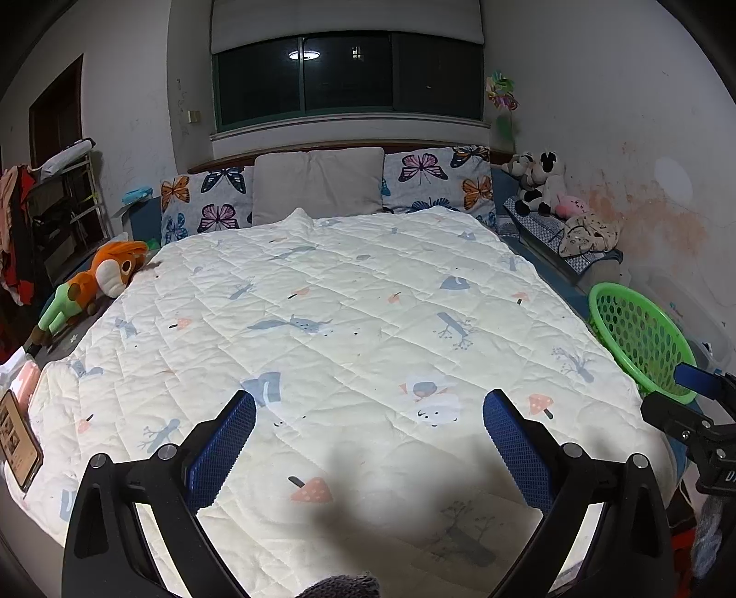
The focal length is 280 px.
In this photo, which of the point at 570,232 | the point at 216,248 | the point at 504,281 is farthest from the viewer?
the point at 570,232

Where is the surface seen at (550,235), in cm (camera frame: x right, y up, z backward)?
(82.0, 34.8, -103.9)

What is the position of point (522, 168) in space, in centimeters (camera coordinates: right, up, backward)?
(81.2, 75.6, -117.5)

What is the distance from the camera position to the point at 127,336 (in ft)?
1.03

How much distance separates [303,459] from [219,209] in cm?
122.7

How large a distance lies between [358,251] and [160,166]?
152.7 centimetres

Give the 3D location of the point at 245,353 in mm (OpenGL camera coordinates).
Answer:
(-134, -44, -291)

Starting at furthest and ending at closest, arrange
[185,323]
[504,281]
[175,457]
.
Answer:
[504,281] → [185,323] → [175,457]

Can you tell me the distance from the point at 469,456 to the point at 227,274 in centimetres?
43.7

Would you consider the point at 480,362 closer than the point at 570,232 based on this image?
Yes

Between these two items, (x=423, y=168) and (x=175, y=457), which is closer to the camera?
(x=175, y=457)

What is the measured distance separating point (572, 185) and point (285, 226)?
1.36 meters

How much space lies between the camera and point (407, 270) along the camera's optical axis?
1.375ft

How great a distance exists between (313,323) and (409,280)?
152mm

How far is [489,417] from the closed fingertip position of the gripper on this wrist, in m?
0.06

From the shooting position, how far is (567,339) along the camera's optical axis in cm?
28.5

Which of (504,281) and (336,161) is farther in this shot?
(336,161)

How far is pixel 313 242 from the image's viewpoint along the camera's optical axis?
0.52m

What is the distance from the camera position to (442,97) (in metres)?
1.62

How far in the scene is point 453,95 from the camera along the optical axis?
1.61 m

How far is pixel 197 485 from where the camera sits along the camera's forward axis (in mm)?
58

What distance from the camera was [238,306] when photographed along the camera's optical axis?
1.198 ft

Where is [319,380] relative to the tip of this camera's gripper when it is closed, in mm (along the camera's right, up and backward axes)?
(-45, -28, -129)

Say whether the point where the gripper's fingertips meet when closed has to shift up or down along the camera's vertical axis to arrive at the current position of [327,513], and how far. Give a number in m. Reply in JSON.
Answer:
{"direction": "down", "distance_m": 0.104}

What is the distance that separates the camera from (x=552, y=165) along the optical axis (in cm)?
101.2

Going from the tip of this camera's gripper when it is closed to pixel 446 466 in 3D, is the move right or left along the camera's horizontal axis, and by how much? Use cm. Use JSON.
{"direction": "right", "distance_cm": 6.0}

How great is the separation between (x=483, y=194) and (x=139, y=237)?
1.87 m
